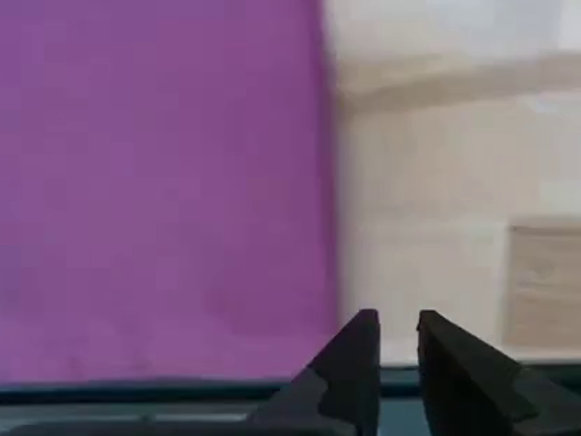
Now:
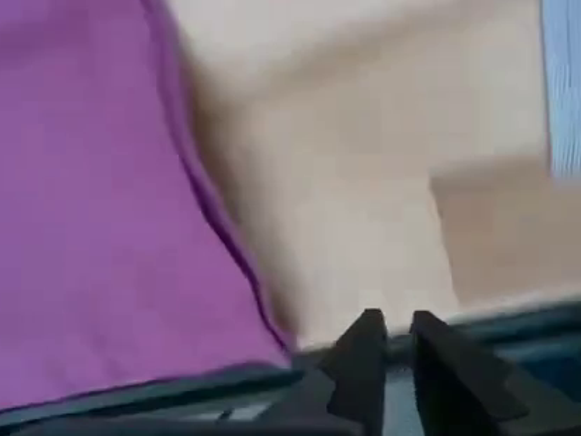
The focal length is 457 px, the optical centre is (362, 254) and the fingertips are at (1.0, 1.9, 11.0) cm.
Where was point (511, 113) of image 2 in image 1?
out of view
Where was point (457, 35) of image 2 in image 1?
[579, 94]
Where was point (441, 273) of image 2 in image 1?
[496, 315]
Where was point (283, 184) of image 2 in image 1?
[363, 197]
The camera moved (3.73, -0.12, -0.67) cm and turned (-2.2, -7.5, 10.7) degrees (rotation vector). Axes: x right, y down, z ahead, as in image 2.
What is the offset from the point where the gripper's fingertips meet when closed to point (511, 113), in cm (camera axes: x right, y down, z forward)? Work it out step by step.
Same point in image 1: out of view, so can't triangulate
Estimated depth ≈ 12.2 cm
Right of the camera = (x − centre x) × depth / focal length = (511 − 362) × 12.2 / 457 = 4.0 cm
Down from the camera = (y − centre y) × depth / focal length = (113 − 254) × 12.2 / 457 = -3.8 cm
Offset = (right, down, depth) − fingertips = (4.0, -3.8, 12.2) − (1.0, 1.9, 11.0) = (3.0, -5.7, 1.2) cm
Would the fingertips close on that exact spot? no
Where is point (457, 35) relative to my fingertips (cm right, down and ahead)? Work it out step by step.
Same point in image 1: (579, 94)
Lens distortion: small
Corrected for the turn = (579, 94) rotated by (2.2, 7.5, -10.7) degrees = (622, 15)
Shift in x = 622 − 457 = 165 px
Pixels from centre = 622 − 362 = 260 px
Depth = (focal length × move right − pixels from centre × move ahead) / shift = (457 × 3.73 − 260 × (-0.67)) / 165 = (1704.61 − (-174.2)) / 165 = 1878.81 / 165 = 11.4 cm
Right of the camera = (x − centre x) × depth / focal length = (457 − 362) × 11.4 / 457 = 2.4 cm
Down from the camera = (y − centre y) × depth / focal length = (35 − 254) × 11.4 / 457 = -5.5 cm
Offset = (right, down, depth) − fingertips = (2.4, -5.5, 11.4) − (1.0, 1.9, 11.0) = (1.4, -7.4, 0.4) cm
Would the fingertips close on that exact spot? no
